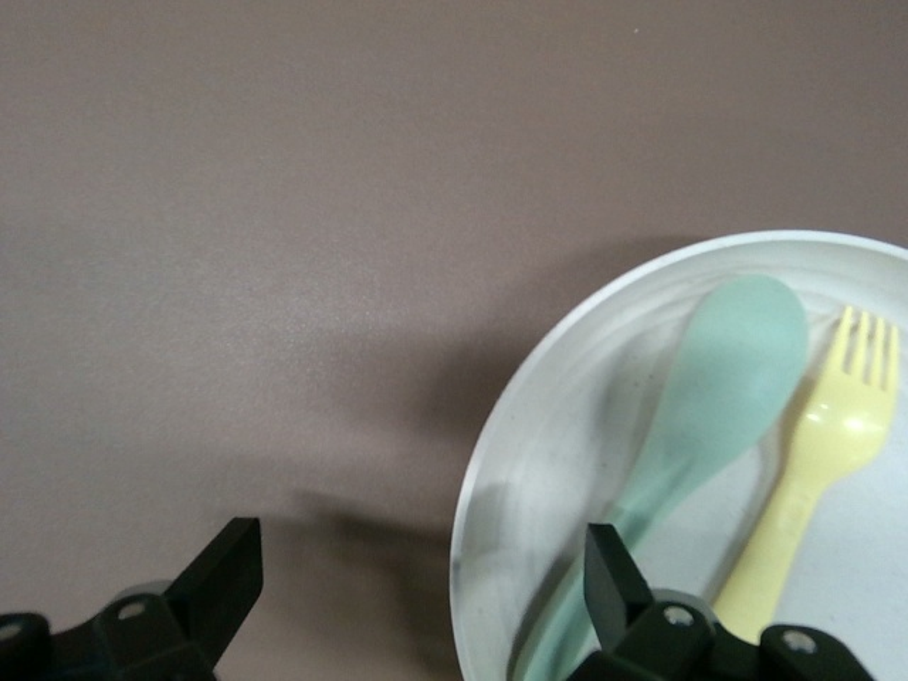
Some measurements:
Which side of the image would the fork located at [830, 424] move toward on its way to the plate located at [568, 424], the left or the right?
left
Which vertical direction in the frame moves the gripper toward the fork located at [830, 424]?
up
